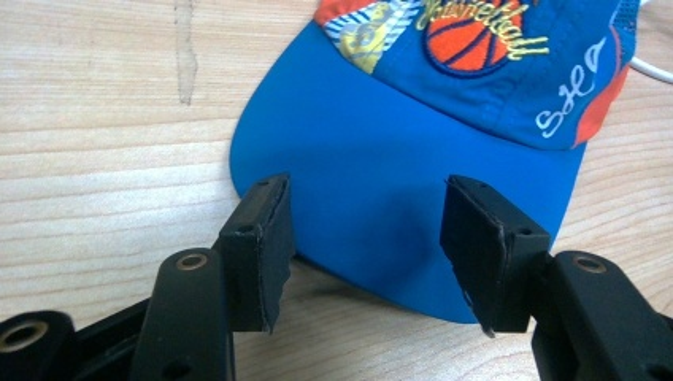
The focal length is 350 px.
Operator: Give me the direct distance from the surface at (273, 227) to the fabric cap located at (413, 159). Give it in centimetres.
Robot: Around 6.3 centimetres.
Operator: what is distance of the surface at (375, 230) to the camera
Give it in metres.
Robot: Looks like 0.121 metres.
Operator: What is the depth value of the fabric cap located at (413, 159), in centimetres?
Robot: It's 12.4 centimetres away.
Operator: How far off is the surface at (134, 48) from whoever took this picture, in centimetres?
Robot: I'd say 16.0 centimetres.
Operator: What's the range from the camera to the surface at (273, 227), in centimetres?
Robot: Looks like 8.2 centimetres.
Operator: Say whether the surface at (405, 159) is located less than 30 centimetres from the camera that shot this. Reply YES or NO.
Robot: YES
